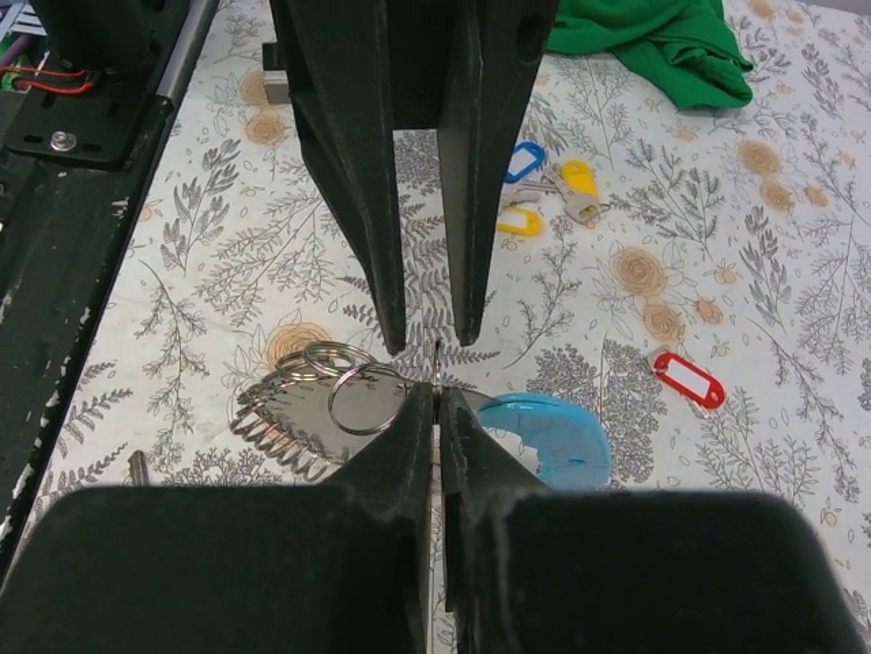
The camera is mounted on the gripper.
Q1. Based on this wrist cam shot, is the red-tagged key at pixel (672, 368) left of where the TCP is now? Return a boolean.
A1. False

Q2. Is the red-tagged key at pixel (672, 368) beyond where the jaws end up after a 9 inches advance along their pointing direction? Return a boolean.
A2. False

